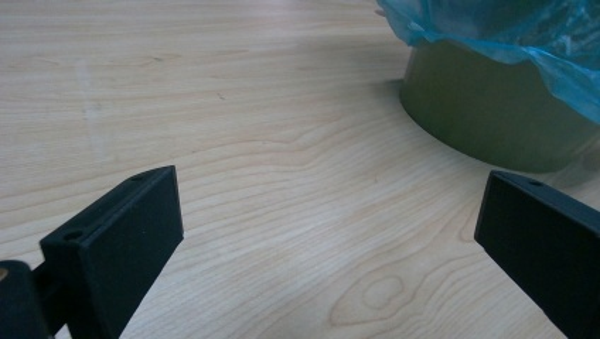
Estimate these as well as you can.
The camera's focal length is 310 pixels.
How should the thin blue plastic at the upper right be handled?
It should be grasped gently and lifted slowly, as thin plastic may tear or snag.
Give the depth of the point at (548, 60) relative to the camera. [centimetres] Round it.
18
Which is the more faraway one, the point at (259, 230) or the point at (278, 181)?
point at (278, 181)
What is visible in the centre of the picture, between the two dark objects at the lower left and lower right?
It is a pale surface with a wood-grain pattern.
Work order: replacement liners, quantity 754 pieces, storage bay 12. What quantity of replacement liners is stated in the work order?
The work order states a quantity of 754 pieces.
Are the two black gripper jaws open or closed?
The gripper jaws are open, with a wide gap between them.
